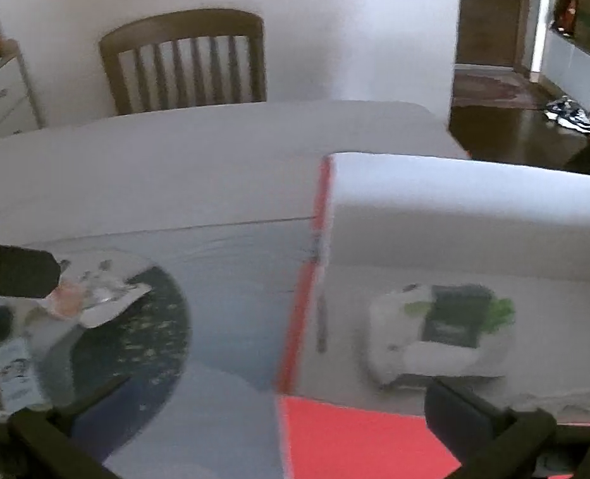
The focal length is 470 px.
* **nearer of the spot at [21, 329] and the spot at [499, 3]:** the spot at [21, 329]
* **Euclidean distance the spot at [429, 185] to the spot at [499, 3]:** 2997 millimetres
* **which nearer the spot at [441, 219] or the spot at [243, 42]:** the spot at [441, 219]
